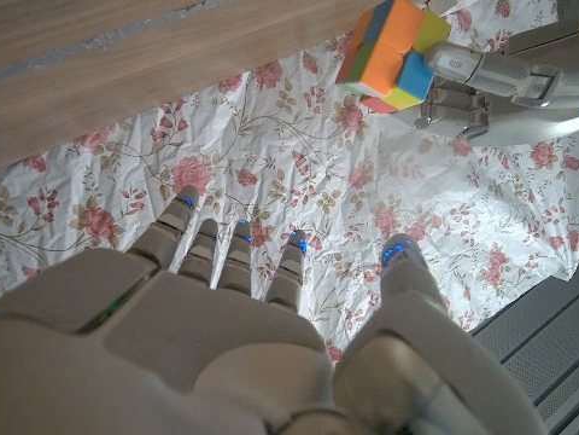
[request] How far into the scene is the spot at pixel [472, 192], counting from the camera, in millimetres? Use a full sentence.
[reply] Along the camera's viewing axis, the spot at pixel [472, 192] is 750 mm out.
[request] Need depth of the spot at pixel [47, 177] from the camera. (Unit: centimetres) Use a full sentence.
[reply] Seen from the camera, the spot at pixel [47, 177] lies at a depth of 44.7 cm.
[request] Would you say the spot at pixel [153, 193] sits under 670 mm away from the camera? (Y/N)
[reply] Y
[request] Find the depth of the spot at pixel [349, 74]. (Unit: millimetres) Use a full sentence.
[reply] From the viewpoint of this photo, the spot at pixel [349, 74] is 205 mm away.
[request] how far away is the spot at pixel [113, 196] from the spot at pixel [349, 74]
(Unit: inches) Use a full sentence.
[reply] The distance of the spot at pixel [349, 74] from the spot at pixel [113, 196] is about 18.8 in.
